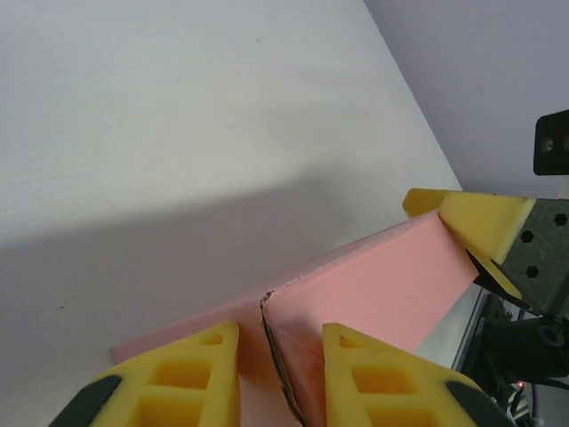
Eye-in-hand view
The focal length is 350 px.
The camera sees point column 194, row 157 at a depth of 214 mm.
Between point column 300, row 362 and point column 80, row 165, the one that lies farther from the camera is point column 80, row 165.
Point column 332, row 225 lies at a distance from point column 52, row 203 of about 199 mm.
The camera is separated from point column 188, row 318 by 173 mm.
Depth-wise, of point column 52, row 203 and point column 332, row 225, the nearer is point column 52, row 203.
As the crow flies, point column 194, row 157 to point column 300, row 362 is 160 mm.
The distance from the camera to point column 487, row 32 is 585 mm.
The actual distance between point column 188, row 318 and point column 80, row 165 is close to 90 mm.
